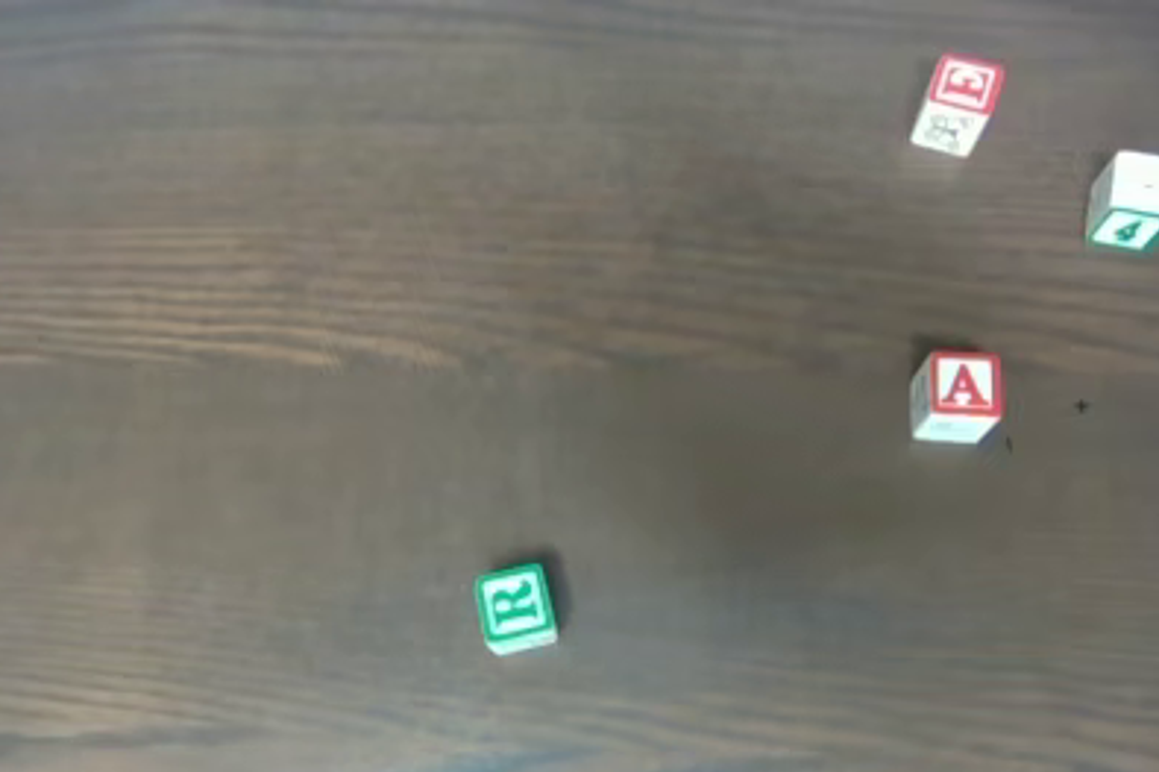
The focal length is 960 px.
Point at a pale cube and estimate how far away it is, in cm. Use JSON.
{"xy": [960, 377], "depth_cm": 41.2}
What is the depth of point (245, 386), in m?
0.480
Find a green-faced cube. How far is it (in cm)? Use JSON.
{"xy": [512, 588], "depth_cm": 40.7}
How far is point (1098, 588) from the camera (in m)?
0.412
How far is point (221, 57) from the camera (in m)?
0.539
